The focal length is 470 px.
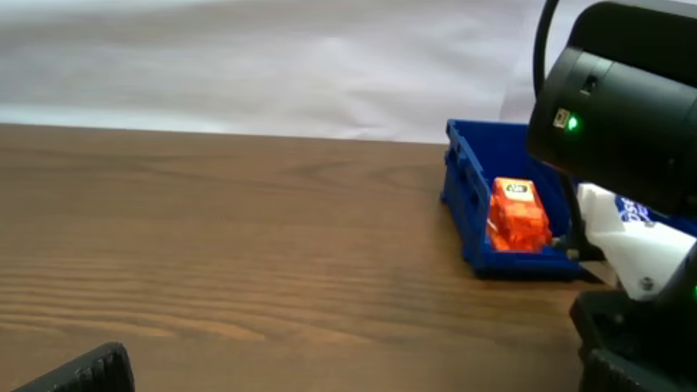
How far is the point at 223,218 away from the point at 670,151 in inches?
15.09

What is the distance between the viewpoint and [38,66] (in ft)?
1.944

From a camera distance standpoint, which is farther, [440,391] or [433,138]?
[433,138]

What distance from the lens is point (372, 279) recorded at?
392mm

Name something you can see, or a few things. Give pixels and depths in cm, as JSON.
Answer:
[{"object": "orange candy", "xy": [518, 214], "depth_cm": 39.5}]

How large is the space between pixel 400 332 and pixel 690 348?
0.192 meters

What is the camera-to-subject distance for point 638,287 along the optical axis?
0.221 meters

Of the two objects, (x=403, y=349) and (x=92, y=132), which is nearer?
(x=403, y=349)

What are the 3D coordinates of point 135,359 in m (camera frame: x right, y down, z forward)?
(-0.142, 0.109, 0.306)

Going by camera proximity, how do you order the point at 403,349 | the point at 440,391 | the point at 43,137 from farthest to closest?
the point at 43,137 → the point at 403,349 → the point at 440,391

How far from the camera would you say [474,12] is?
0.556 metres

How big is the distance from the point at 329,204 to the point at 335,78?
0.191 metres

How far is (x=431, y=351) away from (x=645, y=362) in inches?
6.21

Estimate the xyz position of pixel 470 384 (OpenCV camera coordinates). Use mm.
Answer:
(80, 124, 304)

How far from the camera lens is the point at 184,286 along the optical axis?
370 mm

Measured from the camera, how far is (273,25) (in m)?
0.567

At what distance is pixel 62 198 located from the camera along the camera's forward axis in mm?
471

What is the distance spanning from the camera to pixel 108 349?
93mm
